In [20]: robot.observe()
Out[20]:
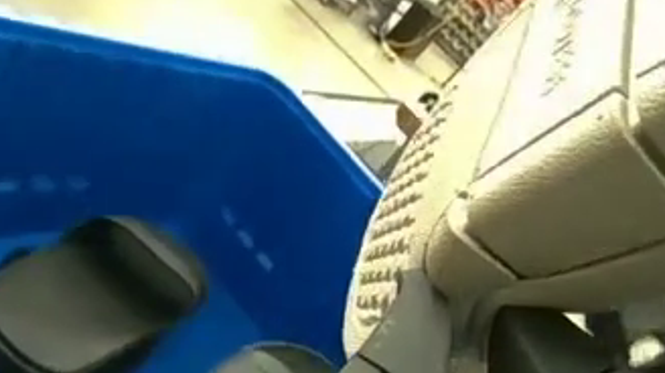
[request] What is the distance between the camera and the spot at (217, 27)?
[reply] Depth: 384.2 cm.
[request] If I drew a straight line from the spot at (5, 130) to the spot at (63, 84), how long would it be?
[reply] Around 5.1 cm.
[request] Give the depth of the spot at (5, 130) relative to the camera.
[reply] Estimated at 49.5 cm.
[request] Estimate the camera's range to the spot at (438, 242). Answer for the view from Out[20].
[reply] 9.3 cm or so.
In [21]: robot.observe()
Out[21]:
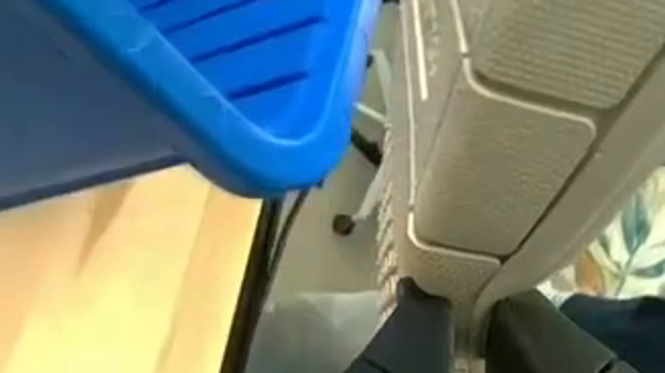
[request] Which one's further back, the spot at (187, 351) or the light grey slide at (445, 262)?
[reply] It's the spot at (187, 351).
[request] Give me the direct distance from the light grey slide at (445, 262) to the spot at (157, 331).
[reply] It's about 36.0 cm.
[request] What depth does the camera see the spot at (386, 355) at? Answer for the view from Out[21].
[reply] 7.4 cm from the camera.
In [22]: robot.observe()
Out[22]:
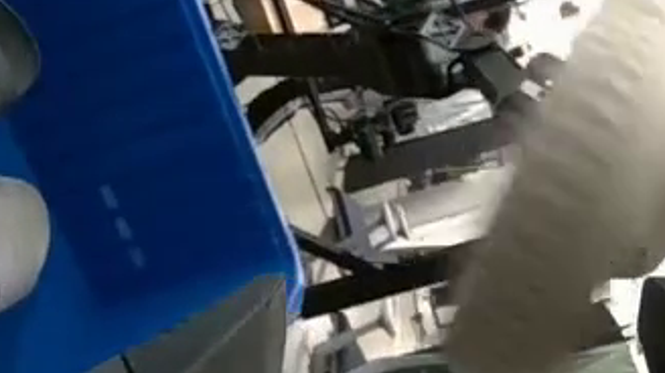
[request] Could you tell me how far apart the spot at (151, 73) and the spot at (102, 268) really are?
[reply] Best guess: 18.7 cm.
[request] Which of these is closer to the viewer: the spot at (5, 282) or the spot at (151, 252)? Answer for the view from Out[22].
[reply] The spot at (5, 282), by the look of it.
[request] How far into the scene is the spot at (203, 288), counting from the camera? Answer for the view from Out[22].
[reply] Around 61.1 cm.
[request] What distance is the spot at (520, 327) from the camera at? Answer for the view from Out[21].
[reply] Roughly 8.1 cm.
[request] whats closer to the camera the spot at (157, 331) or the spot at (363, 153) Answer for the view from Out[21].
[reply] the spot at (157, 331)
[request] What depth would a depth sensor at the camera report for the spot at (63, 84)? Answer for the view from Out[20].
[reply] 50.2 cm.
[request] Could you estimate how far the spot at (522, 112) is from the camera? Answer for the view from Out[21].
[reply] That's 7.4 cm.
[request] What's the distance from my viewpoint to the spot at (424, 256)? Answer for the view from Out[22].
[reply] Somewhere near 86.8 cm.
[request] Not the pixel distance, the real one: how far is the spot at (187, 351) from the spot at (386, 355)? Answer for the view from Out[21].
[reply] That's roughly 38.7 cm.
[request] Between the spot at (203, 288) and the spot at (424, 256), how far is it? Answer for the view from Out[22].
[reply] That's roughly 35.0 cm.
